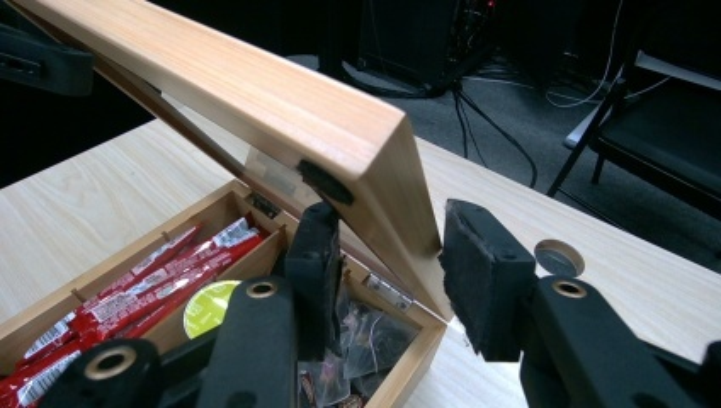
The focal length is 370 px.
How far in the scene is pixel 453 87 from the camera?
1796 mm

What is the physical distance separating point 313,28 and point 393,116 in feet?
5.581

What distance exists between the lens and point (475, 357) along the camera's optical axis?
30.9 centimetres

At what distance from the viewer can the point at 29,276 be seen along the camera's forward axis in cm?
35.2

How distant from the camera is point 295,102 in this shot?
0.066 meters

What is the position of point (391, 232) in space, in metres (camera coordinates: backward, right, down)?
(-0.079, 0.007, 0.006)

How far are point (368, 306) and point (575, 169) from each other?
1.482 metres

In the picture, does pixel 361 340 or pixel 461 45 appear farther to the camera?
pixel 461 45

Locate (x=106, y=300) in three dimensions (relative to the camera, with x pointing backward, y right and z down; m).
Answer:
(-0.259, -0.179, 0.068)

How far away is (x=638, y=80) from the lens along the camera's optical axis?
1.735 m

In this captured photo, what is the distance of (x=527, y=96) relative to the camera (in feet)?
6.031

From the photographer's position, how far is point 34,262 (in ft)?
1.190

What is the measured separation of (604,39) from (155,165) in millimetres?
2004

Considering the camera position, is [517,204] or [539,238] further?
[517,204]

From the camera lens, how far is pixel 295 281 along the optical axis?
0.072 m

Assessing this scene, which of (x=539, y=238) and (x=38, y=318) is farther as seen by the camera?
(x=539, y=238)

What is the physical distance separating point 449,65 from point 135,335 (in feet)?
5.781
